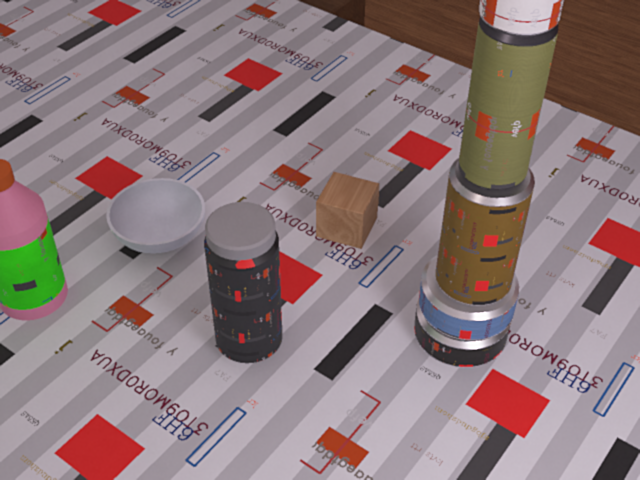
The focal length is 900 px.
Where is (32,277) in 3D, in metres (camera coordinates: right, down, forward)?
(-0.257, 0.033, 0.806)

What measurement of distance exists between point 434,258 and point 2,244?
37.4cm

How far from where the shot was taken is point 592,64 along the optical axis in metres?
2.255

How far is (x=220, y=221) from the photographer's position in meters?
0.723

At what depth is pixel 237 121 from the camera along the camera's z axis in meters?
1.057

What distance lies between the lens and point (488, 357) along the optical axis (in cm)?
79.7

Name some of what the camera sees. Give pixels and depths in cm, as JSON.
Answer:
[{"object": "can", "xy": [481, 238], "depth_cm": 70.3}, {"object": "cube", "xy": [347, 209], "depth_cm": 87.9}]

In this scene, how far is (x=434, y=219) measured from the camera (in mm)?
941

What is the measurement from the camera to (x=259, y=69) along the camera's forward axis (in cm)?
113.3

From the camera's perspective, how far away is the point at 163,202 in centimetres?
94.1

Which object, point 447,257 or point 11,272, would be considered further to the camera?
point 11,272

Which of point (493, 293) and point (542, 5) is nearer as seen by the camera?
point (542, 5)

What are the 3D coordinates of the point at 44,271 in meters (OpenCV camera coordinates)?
(-0.248, 0.028, 0.813)

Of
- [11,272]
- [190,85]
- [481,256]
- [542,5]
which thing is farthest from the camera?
[190,85]

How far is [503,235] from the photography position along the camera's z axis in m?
0.702

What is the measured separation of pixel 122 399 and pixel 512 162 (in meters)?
0.385

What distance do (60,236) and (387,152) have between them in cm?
36.7

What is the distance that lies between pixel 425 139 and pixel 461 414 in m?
0.374
